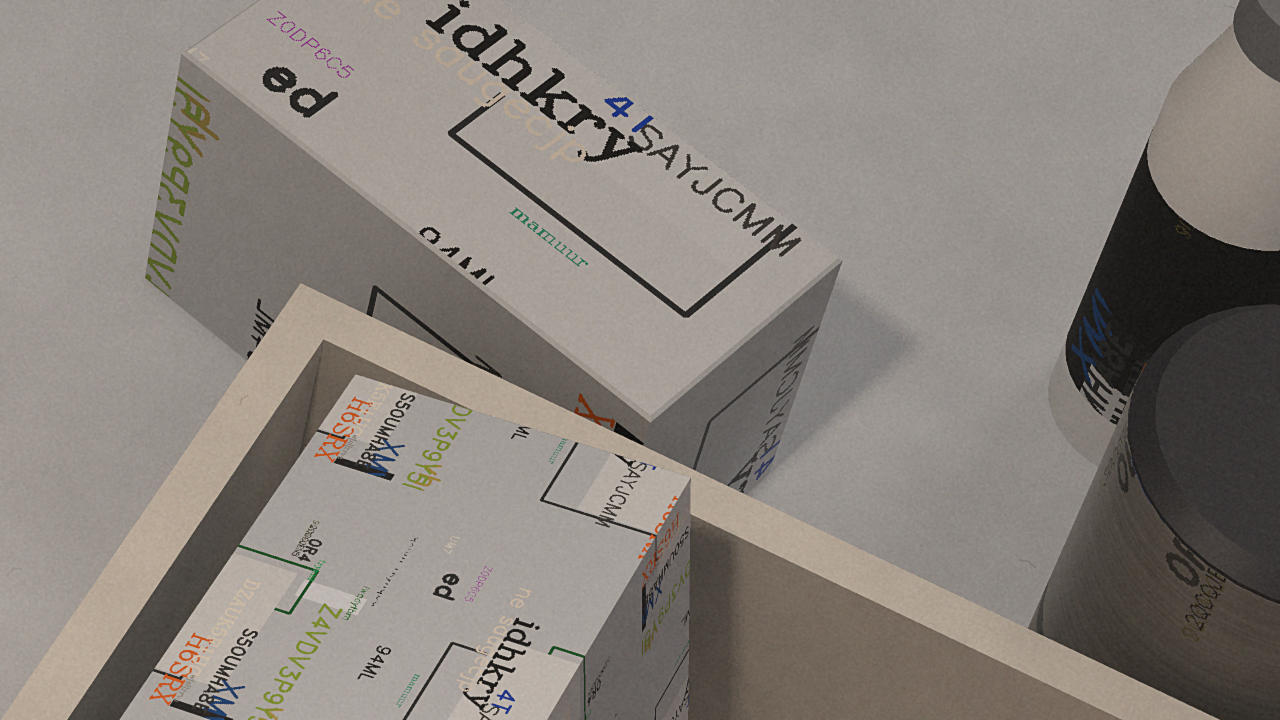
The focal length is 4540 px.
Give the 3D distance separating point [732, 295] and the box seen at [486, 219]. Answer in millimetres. 51
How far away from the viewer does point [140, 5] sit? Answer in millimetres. 1023
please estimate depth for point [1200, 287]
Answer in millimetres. 940
